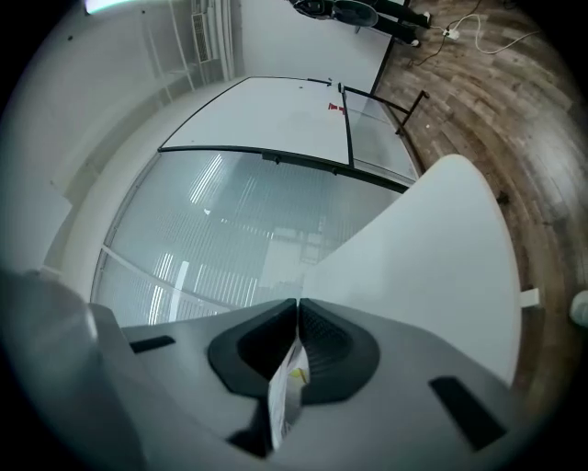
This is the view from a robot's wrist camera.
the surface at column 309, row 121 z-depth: 499 mm.
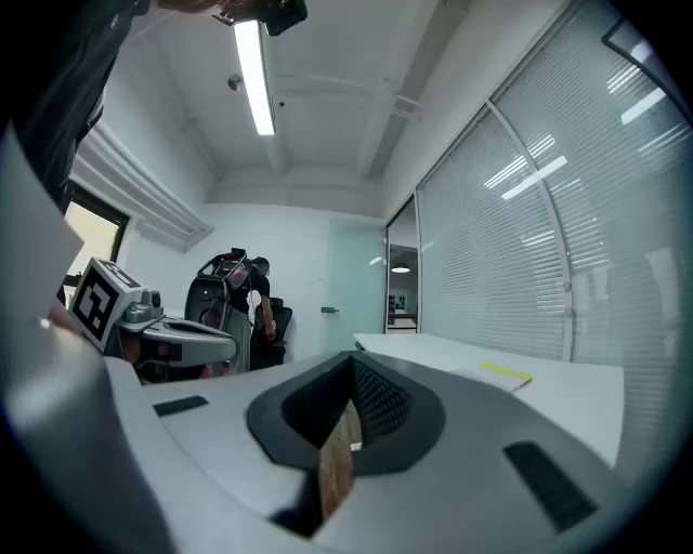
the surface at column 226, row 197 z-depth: 2184 mm.
